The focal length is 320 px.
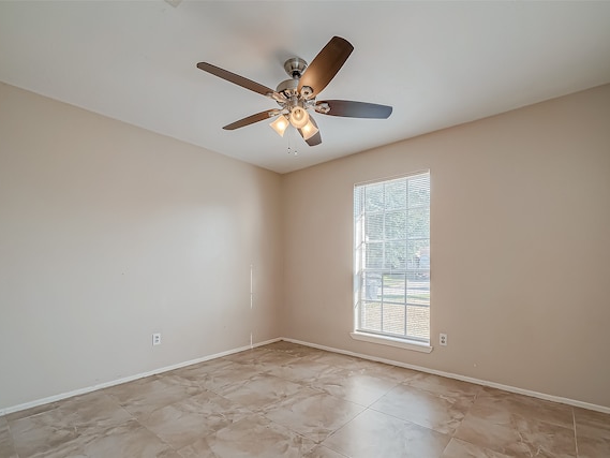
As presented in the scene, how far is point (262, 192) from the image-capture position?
473 centimetres

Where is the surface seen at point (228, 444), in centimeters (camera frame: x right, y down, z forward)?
(-50, 141, 207)

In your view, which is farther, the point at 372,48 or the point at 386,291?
the point at 386,291

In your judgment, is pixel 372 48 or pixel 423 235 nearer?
pixel 372 48

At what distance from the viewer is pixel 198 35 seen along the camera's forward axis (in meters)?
1.99

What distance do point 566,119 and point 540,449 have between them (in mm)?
2567

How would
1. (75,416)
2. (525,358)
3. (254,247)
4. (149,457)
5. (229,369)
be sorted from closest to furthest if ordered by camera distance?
1. (149,457)
2. (75,416)
3. (525,358)
4. (229,369)
5. (254,247)

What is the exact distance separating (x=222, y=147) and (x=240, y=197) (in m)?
0.76

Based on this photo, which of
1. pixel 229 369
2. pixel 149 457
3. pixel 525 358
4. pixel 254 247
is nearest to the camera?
pixel 149 457

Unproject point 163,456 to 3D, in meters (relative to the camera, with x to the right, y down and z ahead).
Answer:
(-0.88, 1.40, 1.92)

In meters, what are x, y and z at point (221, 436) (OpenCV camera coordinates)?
(-0.58, 1.42, 2.17)

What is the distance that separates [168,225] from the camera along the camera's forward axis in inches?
138

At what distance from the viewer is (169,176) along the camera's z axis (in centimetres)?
356

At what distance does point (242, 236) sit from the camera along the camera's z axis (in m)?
4.40

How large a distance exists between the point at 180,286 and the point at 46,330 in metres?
1.26

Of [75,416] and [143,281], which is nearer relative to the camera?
[75,416]

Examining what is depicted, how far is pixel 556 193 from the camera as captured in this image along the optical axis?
2.83 metres

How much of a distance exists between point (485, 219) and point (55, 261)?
3.99m

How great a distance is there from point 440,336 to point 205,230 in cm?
292

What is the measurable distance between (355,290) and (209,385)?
6.72 ft

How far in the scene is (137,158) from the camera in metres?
3.28

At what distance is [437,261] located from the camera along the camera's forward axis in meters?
3.46

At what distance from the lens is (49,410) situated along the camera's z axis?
2452 mm
